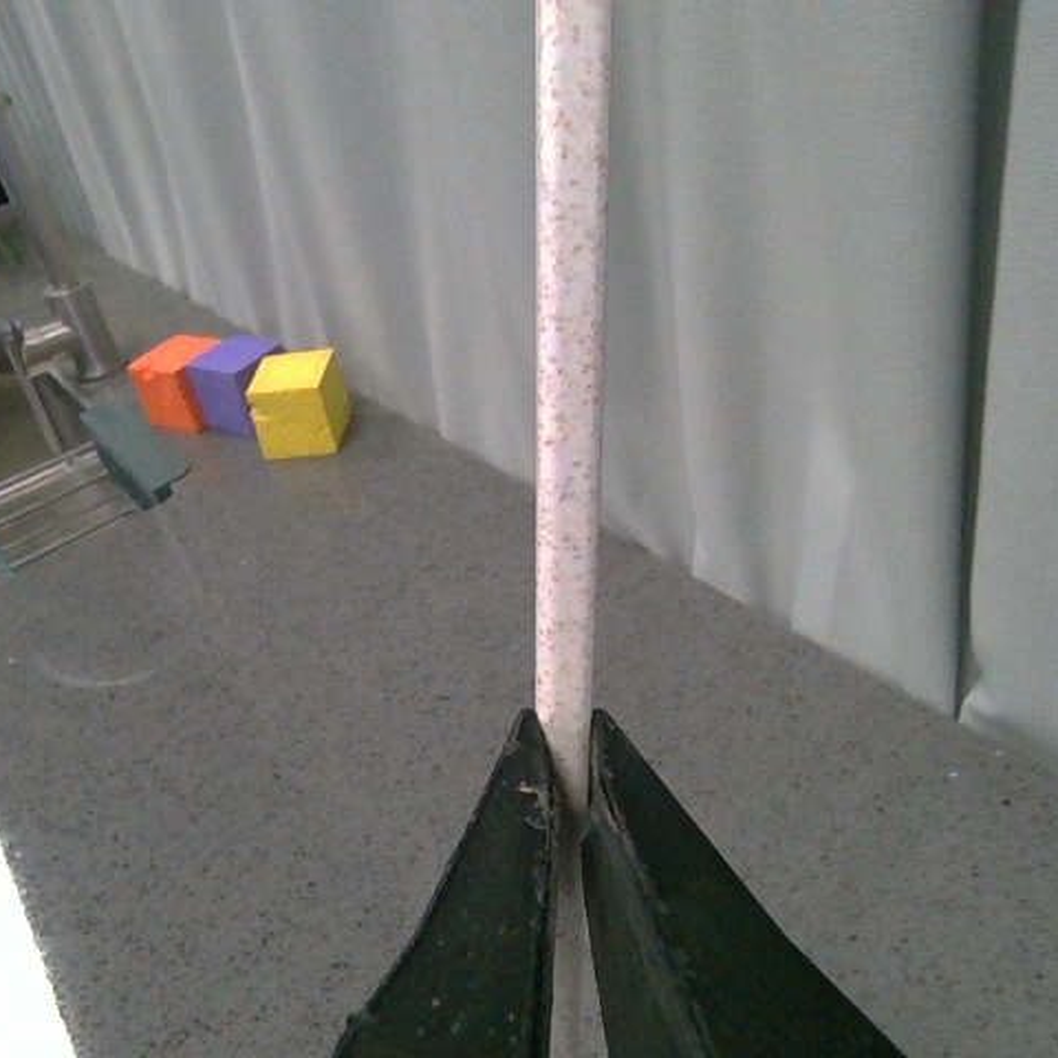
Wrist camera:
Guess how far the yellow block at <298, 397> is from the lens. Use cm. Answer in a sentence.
I'd say 65.1 centimetres.
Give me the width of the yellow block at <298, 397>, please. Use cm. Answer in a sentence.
I'd estimate 7.9 centimetres.
